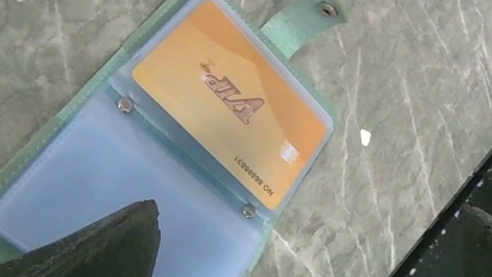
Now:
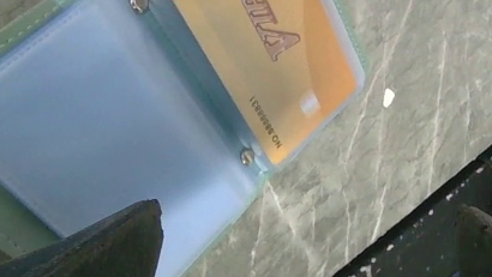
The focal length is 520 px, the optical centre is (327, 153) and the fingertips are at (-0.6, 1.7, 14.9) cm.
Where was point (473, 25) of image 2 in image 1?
[426, 59]
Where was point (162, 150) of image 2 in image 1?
[175, 220]
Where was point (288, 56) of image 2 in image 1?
[258, 118]
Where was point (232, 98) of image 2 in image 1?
[219, 162]
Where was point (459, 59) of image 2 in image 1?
[422, 90]
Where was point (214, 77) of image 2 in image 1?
[199, 148]
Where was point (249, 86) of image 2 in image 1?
[230, 149]
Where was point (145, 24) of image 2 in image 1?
[133, 120]
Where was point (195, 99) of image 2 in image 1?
[190, 171]
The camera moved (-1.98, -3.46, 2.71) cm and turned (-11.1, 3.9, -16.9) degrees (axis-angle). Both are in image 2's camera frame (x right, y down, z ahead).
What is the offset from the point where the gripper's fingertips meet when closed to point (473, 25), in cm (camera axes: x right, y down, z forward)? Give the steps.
Match in image 1: (426, 59)
Lens distortion: small
Corrected for the turn = (426, 59) rotated by (11.1, -3.9, 16.9) degrees = (433, -17)
Parallax in y = -17 - 25 = -42 px
Pixels from centre = -17 - 153 = -170 px
Depth = (focal length * move down - pixels from centre * move ahead) / parallax = (520 * (-3.46) - (-170) * 2.71) / (-42) = (-1799.2 - (-460.7)) / (-42) = -1338.5 / (-42) = 31.9 cm
Right of the camera = (x - centre x) * depth / focal length = (473 - 327) * 31.9 / 520 = 9.0 cm
Down from the camera = (y - centre y) * depth / focal length = (25 - 153) * 31.9 / 520 = -7.9 cm
From the fingertips = (right, down, depth) - fingertips = (9.0, -7.9, 31.9) - (-0.6, 1.7, 14.9) = (9.6, -9.6, 17.0) cm
If I closed now, would that point be between the fingertips? no
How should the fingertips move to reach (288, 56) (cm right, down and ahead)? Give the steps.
Match in image 1: (258, 118)
Lens distortion: small
Corrected for the turn = (258, 118) rotated by (11.1, -3.9, 16.9) degrees = (248, -11)
Parallax in y = -11 - 56 = -67 px
Pixels from centre = -11 - 153 = -164 px
Depth = (focal length * move down - pixels from centre * move ahead) / parallax = (520 * (-3.46) - (-164) * 2.71) / (-67) = (-1799.2 - (-444.44)) / (-67) = -1354.76 / (-67) = 20.2 cm
Right of the camera = (x - centre x) * depth / focal length = (288 - 327) * 20.2 / 520 = -1.5 cm
Down from the camera = (y - centre y) * depth / focal length = (56 - 153) * 20.2 / 520 = -3.8 cm
From the fingertips = (right, down, depth) - fingertips = (-1.5, -3.8, 20.2) - (-0.6, 1.7, 14.9) = (-0.9, -5.5, 5.3) cm
If I closed now, would that point be between the fingertips? no
